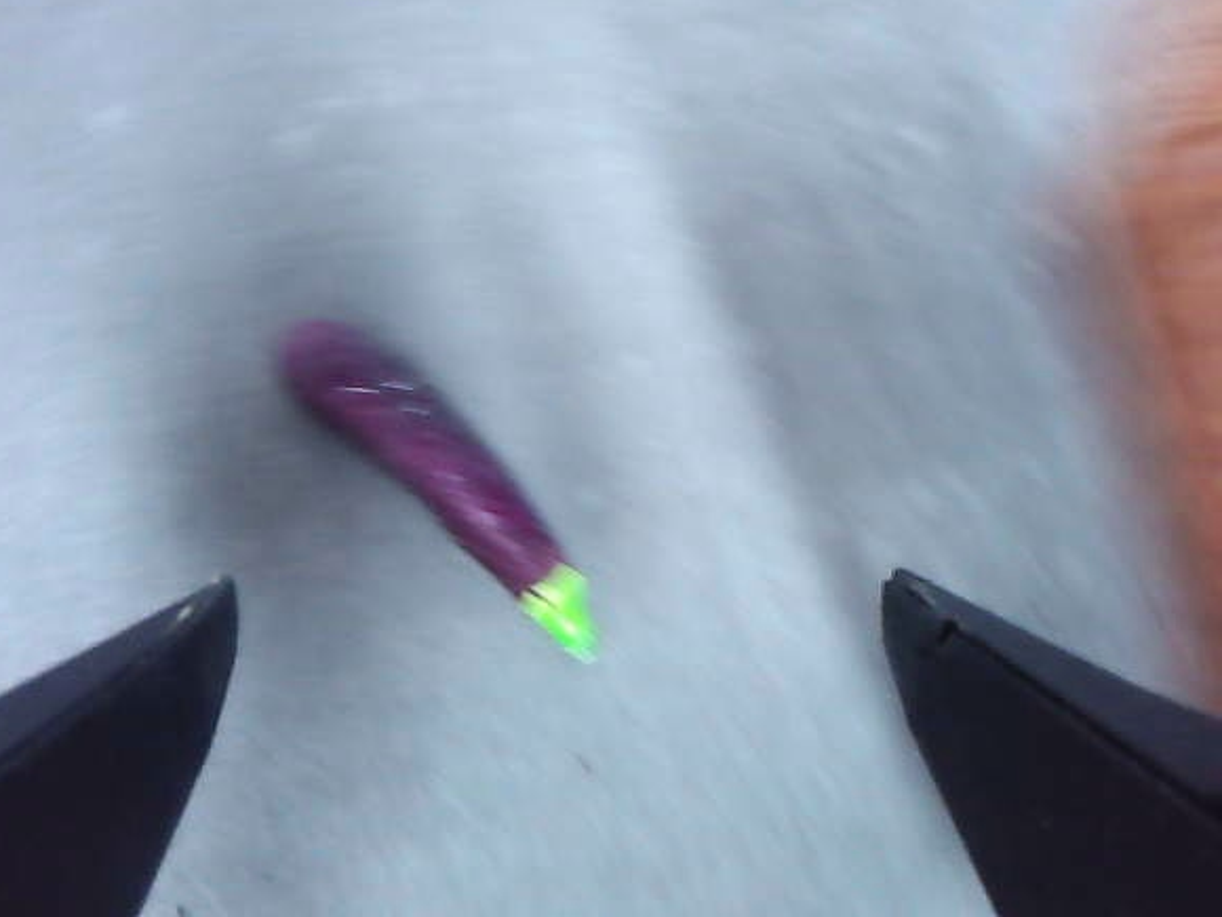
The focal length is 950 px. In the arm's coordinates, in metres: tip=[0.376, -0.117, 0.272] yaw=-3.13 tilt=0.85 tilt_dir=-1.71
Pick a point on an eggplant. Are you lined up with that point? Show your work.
Eggplant: pixel (363, 388)
Spot straight below the gripper: (452, 800)
Offset right in the image ~ -0.044 m
Offset up in the image ~ 0.145 m
Image right, in the arm's axes = (cos(yaw), sin(yaw)) = (cos(-3.13), sin(-3.13)) = (-1.000, -0.012)
Image up, in the arm's axes = (-sin(yaw), cos(yaw)) = (0.012, -1.000)
Move = offset right * image right + offset up * image up = -0.044 * (-1.000, -0.012) + 0.145 * (0.012, -1.000) = (0.046, -0.144) m
Target = tip + move = (0.376, -0.117) + (0.046, -0.144) = (0.422, -0.261) m
Length of the move = sqrt(0.046**2 + (-0.144)**2) = 0.151 m
Lined up (within 0.02 m)? 0.151 >= 0.02, so no
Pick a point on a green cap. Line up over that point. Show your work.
Green cap: pixel (555, 601)
Spot straight below the gripper: (452, 800)
Offset right in the image ~ 0.035 m
Offset up in the image ~ 0.069 m
Image right, in the arm's axes = (cos(yaw), sin(yaw)) = (cos(-3.13), sin(-3.13)) = (-1.000, -0.012)
Image up, in the arm's axes = (-sin(yaw), cos(yaw)) = (0.012, -1.000)
Move = offset right * image right + offset up * image up = 0.035 * (-1.000, -0.012) + 0.069 * (0.012, -1.000) = (-0.034, -0.069) m
Target = tip + move = (0.376, -0.117) + (-0.034, -0.069) = (0.342, -0.186) m
Length of the move = sqrt((-0.034)**2 + (-0.069)**2) = 0.077 m
Lined up before the move (within 0.02 m)? 0.077 >= 0.02, so no
